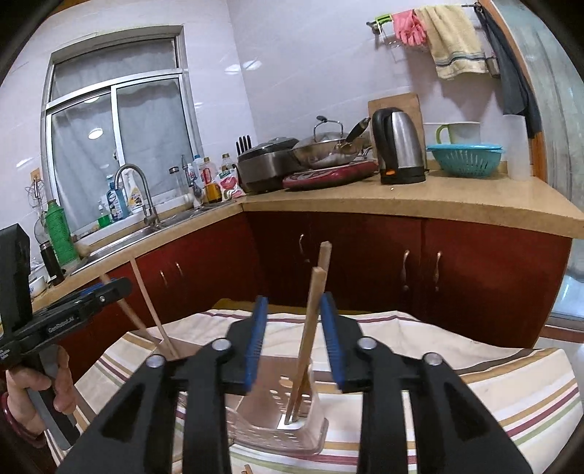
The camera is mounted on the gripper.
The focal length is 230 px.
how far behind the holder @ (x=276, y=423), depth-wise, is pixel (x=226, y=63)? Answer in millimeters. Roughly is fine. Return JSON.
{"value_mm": 1012}

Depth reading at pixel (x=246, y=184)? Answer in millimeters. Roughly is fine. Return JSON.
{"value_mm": 1041}

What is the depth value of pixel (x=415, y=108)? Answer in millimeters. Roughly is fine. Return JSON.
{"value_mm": 698}

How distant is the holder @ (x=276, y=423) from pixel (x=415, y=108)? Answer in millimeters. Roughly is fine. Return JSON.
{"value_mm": 1077}

